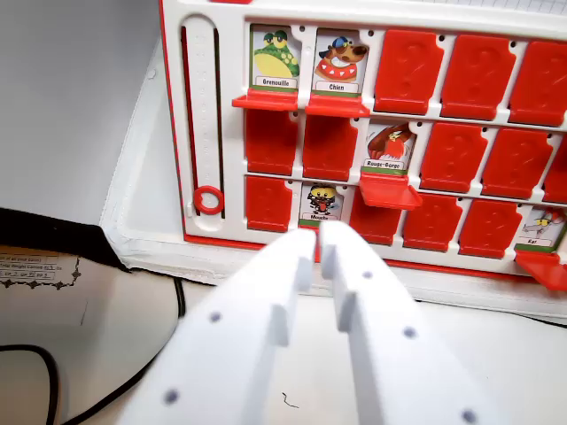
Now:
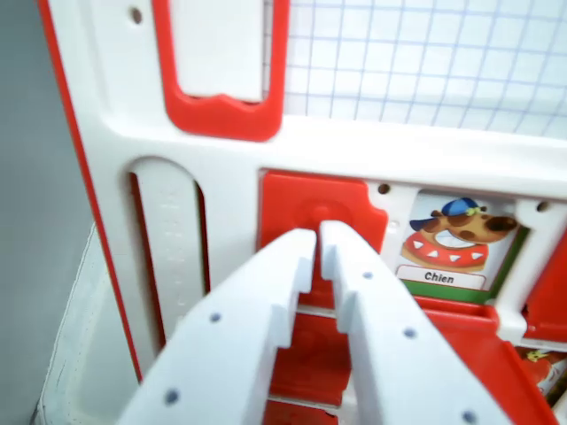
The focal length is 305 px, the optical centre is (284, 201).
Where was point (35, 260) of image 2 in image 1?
[101, 126]
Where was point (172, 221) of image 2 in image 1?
[202, 55]
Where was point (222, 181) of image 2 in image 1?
[228, 27]
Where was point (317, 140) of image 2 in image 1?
[271, 1]
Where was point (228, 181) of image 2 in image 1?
[230, 26]
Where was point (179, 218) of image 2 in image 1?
[205, 52]
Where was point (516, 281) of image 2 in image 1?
[368, 80]
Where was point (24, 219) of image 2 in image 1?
[95, 95]
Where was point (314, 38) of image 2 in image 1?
out of view
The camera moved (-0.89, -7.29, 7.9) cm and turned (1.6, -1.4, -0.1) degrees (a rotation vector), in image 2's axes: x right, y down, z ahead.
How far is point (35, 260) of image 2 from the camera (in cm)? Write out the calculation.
Same point in image 1: (101, 126)
Lens distortion: small
Without the rotation = (101, 126) rotated by (-1.6, 1.4, 0.1) degrees = (112, 136)
Parallax in y = 136 - 260 = -124 px
Pixels from centre = 136 - 201 = -65 px
Depth = (focal length * move down - pixels from centre * move ahead) / parallax = (305 * (-7.29) - (-65) * 7.9) / (-124) = (-2223.45 - (-513.5)) / (-124) = -1709.95 / (-124) = 13.8 cm
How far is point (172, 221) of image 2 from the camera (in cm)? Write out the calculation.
Same point in image 1: (202, 55)
Lens distortion: small
Without the rotation = (202, 55) rotated by (-1.6, 1.4, 0.1) degrees = (211, 66)
Parallax in y = 66 - 221 = -155 px
Pixels from centre = 66 - 201 = -135 px
Depth = (focal length * move down - pixels from centre * move ahead) / parallax = (305 * (-7.29) - (-135) * 7.9) / (-155) = (-2223.45 - (-1066.5)) / (-155) = -1156.95 / (-155) = 7.5 cm
